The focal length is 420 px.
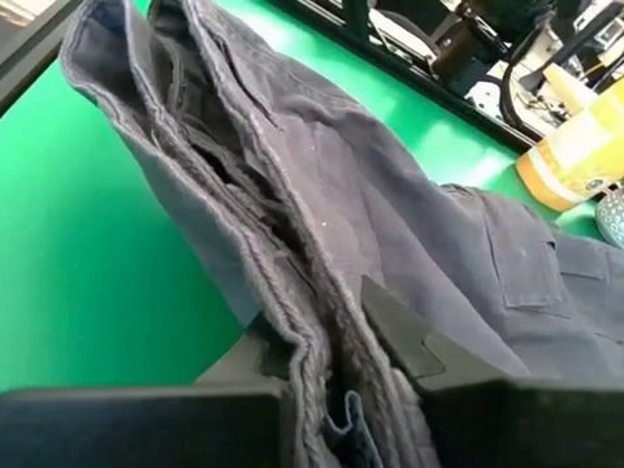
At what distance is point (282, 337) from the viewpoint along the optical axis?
0.239 ft

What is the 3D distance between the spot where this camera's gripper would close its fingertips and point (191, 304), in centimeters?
10.5

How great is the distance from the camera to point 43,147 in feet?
0.656

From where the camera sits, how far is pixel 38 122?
206mm

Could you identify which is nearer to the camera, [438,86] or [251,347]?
[251,347]

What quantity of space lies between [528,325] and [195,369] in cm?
22.0

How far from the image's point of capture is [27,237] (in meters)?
0.172

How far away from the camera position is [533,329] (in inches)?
11.40

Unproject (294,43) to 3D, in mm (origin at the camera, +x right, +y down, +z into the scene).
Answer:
(-18, -188, 418)

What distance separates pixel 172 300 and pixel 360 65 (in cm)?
37.2

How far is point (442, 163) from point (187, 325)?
0.332 m

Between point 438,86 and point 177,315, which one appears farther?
point 438,86

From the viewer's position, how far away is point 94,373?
15.7 cm

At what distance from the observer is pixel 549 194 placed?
501 mm

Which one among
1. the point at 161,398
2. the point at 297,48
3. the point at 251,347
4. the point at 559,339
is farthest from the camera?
the point at 297,48

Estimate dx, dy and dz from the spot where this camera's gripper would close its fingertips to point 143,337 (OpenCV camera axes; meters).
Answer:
(-0.074, 0.025, 0.065)

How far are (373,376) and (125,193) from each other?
7.07 inches

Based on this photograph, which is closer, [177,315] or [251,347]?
[251,347]

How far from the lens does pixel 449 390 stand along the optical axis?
5.5cm

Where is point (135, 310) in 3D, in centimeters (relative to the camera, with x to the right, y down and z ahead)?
(-7.7, 3.3, 18.0)

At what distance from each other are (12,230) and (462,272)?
247mm

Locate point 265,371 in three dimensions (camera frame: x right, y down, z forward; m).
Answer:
(-0.007, 0.020, 0.062)

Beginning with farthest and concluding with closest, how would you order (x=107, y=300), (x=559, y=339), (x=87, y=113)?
(x=559, y=339) → (x=87, y=113) → (x=107, y=300)

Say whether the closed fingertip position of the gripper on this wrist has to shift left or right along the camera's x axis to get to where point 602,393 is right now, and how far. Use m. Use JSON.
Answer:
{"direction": "right", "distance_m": 0.022}

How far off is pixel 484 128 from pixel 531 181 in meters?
0.088

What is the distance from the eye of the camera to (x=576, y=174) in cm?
47.9

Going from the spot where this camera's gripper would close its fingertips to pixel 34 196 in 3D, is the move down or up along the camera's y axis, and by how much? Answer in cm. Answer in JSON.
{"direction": "up", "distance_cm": 3.6}
